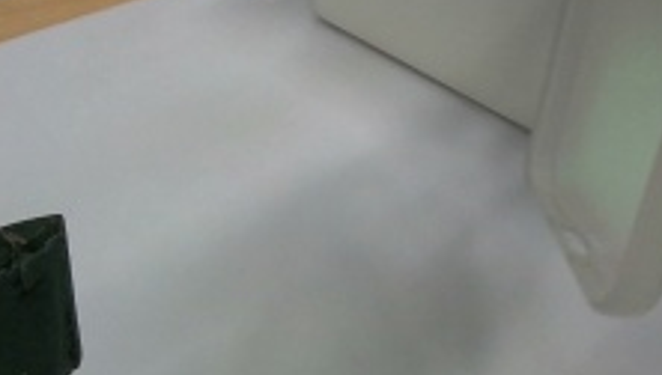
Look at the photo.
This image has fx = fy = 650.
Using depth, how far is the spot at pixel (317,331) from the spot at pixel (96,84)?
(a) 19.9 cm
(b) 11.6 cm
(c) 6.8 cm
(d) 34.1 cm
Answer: (a)
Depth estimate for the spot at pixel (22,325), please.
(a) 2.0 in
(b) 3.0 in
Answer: (b)
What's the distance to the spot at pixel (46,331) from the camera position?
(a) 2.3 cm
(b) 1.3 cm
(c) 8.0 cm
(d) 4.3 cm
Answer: (c)
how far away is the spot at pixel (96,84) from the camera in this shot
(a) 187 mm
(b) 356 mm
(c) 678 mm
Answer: (b)
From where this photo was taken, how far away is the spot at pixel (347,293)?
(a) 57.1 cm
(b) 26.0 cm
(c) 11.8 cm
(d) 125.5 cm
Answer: (b)
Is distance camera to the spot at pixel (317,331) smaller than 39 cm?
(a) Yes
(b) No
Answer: (a)
